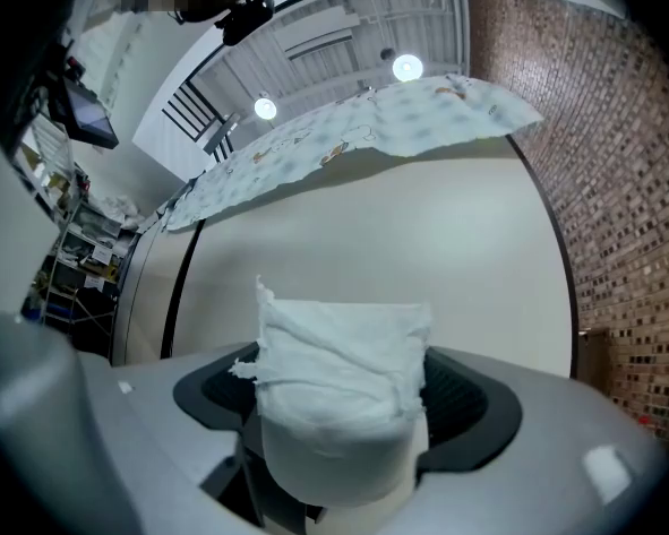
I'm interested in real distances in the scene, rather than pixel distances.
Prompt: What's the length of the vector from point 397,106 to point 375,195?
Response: 28 cm.

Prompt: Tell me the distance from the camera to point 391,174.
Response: 24 cm.

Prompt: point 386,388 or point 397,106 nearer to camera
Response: Point 386,388.

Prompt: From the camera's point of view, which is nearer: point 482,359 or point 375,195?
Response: Point 482,359.

